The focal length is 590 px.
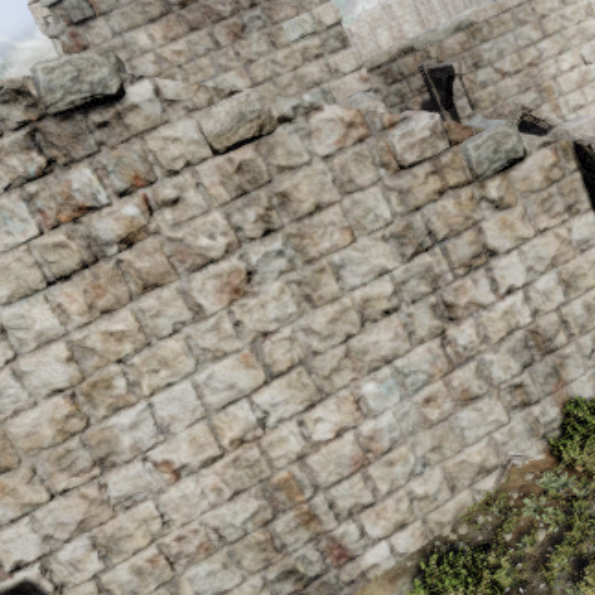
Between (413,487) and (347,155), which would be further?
(413,487)

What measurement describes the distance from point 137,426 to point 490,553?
3.97m

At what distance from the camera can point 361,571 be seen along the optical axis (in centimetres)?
744

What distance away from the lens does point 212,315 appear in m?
6.35

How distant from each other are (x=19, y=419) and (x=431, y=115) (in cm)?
504

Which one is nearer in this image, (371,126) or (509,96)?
(371,126)

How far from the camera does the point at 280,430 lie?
6.78 metres

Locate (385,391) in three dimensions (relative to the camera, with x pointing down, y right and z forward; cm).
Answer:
(102, 102, 683)

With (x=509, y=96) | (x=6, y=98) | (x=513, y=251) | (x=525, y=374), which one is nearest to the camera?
(x=6, y=98)

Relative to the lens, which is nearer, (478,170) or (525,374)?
(478,170)

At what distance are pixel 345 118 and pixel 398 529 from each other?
4749 mm

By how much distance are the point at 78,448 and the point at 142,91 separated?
355 centimetres

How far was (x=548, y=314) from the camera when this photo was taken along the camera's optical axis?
22.5 feet

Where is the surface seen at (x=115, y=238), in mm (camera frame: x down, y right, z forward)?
(-608, -1716, 6031)

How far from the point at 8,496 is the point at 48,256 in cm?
236

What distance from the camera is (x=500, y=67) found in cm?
1098

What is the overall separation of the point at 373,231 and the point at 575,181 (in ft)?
8.35

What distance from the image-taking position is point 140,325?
6.30 metres

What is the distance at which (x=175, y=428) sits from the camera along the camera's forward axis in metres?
6.64

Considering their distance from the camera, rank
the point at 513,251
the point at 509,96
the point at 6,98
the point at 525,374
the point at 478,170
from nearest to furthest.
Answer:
the point at 6,98, the point at 478,170, the point at 513,251, the point at 525,374, the point at 509,96

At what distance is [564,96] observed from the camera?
36.6 ft

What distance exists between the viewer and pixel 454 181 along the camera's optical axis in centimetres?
627

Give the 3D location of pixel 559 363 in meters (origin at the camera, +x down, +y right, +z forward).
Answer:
(0.82, 3.20, 7.07)
